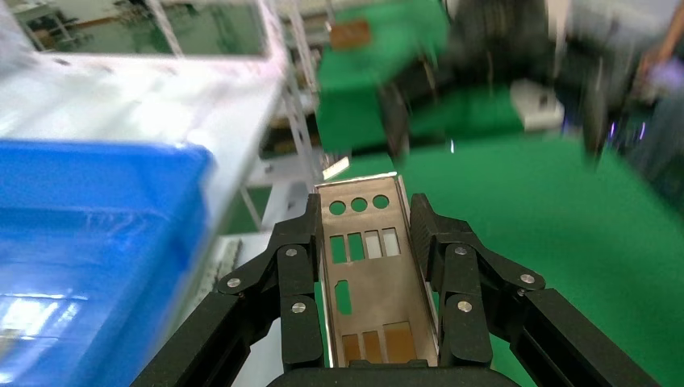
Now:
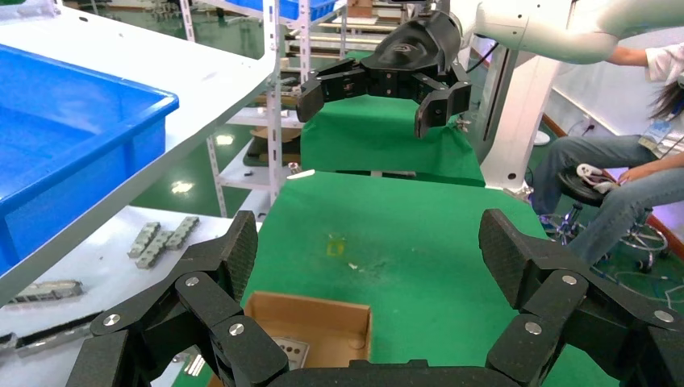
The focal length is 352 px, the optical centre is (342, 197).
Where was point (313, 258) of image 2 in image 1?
hidden
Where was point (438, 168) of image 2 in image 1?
[469, 117]
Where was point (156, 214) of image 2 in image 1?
hidden
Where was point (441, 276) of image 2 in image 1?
[534, 255]
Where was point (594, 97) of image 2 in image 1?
out of view
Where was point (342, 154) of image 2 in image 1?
[364, 127]
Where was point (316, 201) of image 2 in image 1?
hidden
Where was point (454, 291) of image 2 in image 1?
[555, 270]
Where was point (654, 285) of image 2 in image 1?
out of view
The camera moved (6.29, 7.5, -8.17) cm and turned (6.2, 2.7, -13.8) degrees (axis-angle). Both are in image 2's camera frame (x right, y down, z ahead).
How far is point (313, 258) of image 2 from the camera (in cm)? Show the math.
Same point in image 1: hidden, so can't triangulate
Estimated depth ≈ 65.7 cm
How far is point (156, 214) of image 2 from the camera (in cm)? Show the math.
Same point in image 1: hidden, so can't triangulate
Estimated depth ≈ 92.9 cm
